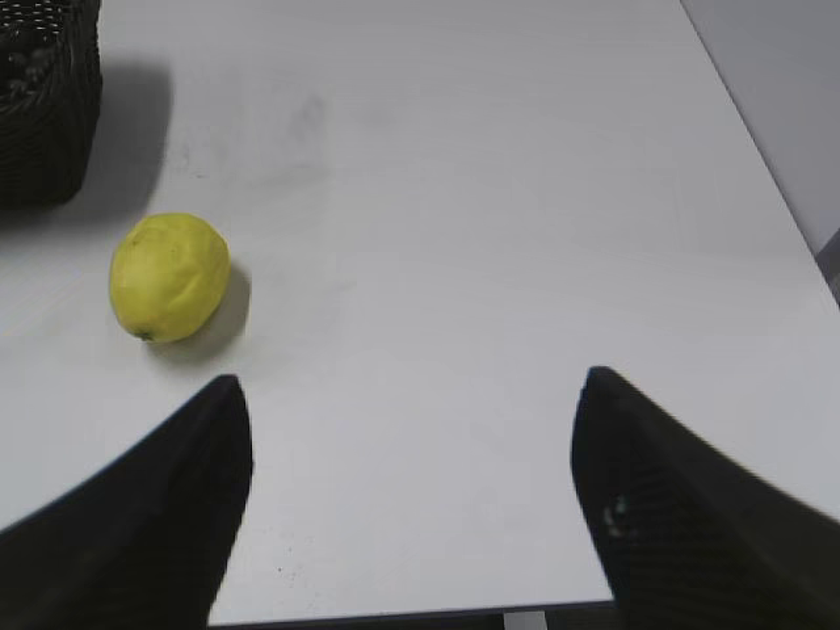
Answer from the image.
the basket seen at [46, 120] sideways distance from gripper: 21.4 centimeters left
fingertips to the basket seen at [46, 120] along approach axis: 30.0 centimeters
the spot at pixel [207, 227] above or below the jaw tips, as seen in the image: above
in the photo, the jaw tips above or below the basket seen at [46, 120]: below
